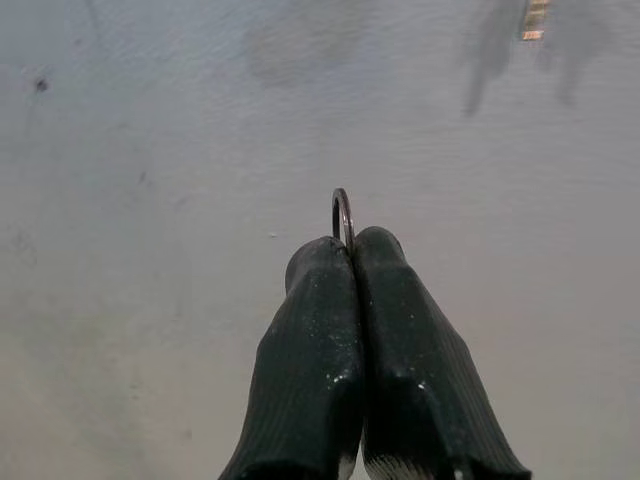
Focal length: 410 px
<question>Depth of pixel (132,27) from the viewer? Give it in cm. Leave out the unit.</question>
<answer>23.5</answer>
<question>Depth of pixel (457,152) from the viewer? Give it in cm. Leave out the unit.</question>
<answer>24.9</answer>
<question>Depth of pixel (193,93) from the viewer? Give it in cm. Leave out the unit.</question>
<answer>25.1</answer>
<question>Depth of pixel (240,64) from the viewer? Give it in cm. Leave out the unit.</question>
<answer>23.9</answer>
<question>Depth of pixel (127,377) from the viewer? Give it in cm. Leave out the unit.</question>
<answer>40.2</answer>
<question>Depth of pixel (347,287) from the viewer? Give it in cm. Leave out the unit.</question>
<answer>7.2</answer>
